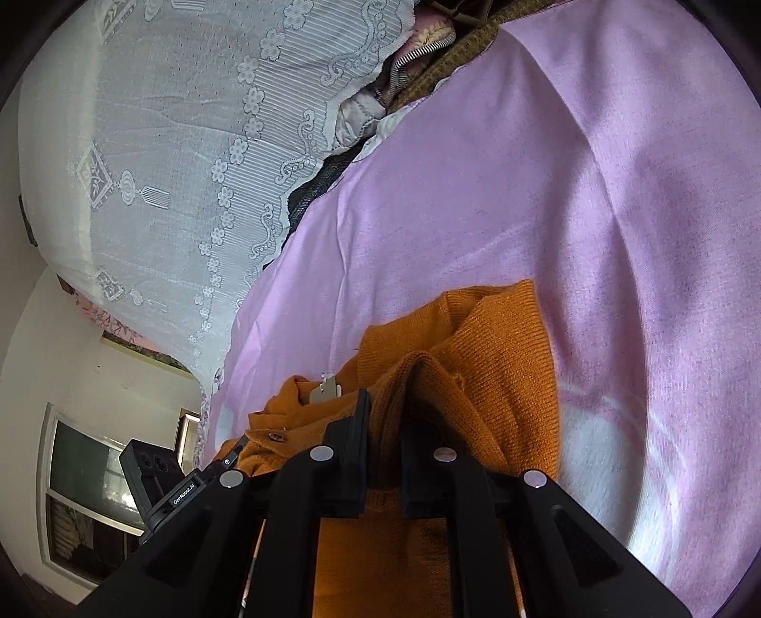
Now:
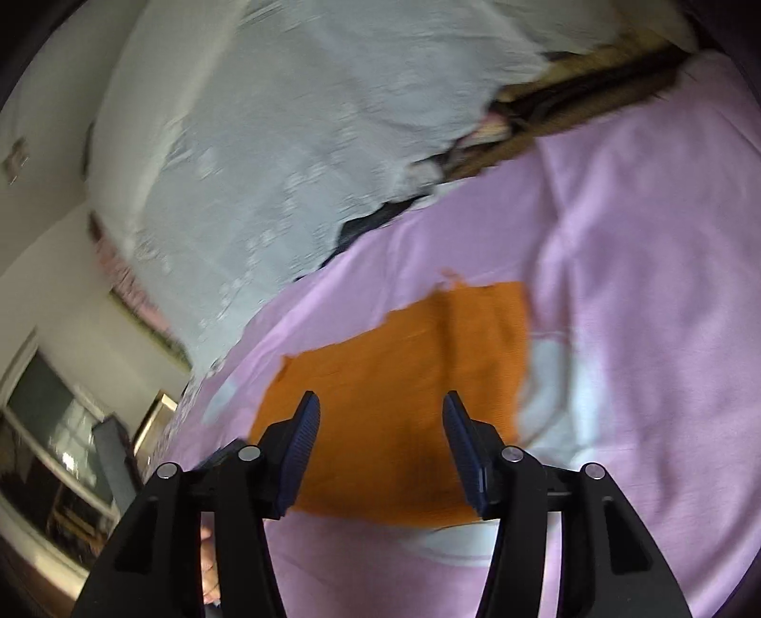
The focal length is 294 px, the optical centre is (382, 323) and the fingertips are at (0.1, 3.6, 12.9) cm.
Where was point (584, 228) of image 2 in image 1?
[629, 159]
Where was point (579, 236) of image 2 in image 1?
[623, 176]
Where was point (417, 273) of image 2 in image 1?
[374, 257]
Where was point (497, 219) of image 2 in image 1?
[473, 155]
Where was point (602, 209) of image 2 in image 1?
[647, 120]
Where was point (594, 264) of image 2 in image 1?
[666, 241]
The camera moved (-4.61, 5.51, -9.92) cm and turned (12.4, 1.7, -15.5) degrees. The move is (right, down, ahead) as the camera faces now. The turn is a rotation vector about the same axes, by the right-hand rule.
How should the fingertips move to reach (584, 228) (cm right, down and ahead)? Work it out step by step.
Same point in image 1: (629, 159)
Lens distortion: large, but it mostly cancels out here
Corrected for the turn = (629, 159) rotated by (-12.4, -1.7, 15.5) degrees = (623, 299)
Parallax in y = 299 − 228 = 71 px
Pixels from centre = 299 − 323 = -24 px
Depth = (focal length × move down − pixels from centre × move ahead) ÷ parallax = (294 × 5.51 − (-24) × (-9.92)) ÷ 71 = (1619.94 − 238.08) ÷ 71 = 1381.86 ÷ 71 = 19.5 cm
Right of the camera ≈ 17.0 cm
Down from the camera ≈ -7.9 cm
From the fingertips = (right, down, depth) − fingertips = (17.0, -7.9, 19.5) − (0.1, 3.6, 12.9) = (16.9, -11.5, 6.6) cm
Is that point where the fingertips would close? no
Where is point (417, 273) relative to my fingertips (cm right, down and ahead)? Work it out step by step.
Same point in image 1: (374, 257)
Lens distortion: small
Corrected for the turn = (374, 257) rotated by (-12.4, -1.7, 15.5) degrees = (375, 320)
Parallax in y = 320 − 273 = 47 px
Pixels from centre = 320 − 323 = -3 px
Depth = (focal length × move down − pixels from centre × move ahead) ÷ parallax = (294 × 5.51 − (-3) × (-9.92)) ÷ 47 = (1619.94 − 29.76) ÷ 47 = 1590.18 ÷ 47 = 33.8 cm
Right of the camera = (x − centre x) × depth ÷ focal length = (417 − 382) × 33.8 ÷ 294 = 4.0 cm
Down from the camera = (y − centre y) × depth ÷ focal length = (273 − 323) × 33.8 ÷ 294 = -5.7 cm
From the fingertips = (right, down, depth) − fingertips = (4.0, -5.7, 33.8) − (0.1, 3.6, 12.9) = (3.9, -9.3, 20.9) cm
Is that point where the fingertips would close? no
